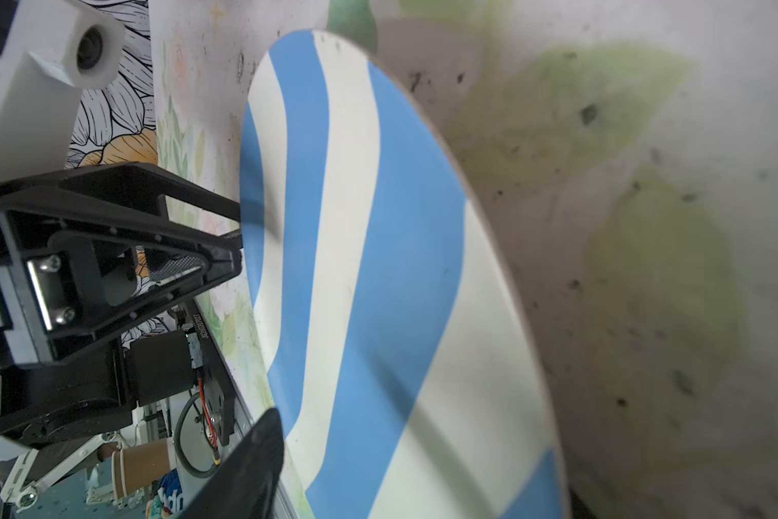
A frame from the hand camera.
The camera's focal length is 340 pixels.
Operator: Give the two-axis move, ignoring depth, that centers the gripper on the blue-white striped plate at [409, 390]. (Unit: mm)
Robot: 6 mm to the right / 9 mm up
